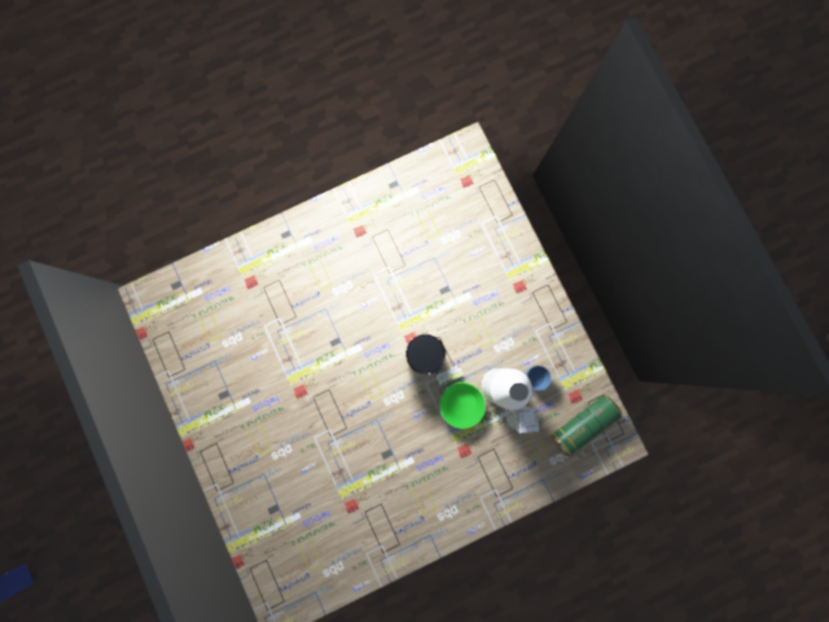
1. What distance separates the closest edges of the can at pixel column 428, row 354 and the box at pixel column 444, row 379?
around 0.9 cm
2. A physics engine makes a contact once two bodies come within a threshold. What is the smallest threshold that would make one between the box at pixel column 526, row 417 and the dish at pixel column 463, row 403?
around 4.3 cm
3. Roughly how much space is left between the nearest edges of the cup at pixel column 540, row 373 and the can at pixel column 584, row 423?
around 8.0 cm
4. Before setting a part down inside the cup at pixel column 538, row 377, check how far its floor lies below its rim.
around 3.4 cm
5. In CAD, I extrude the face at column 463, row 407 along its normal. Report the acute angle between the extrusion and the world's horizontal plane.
around 90°
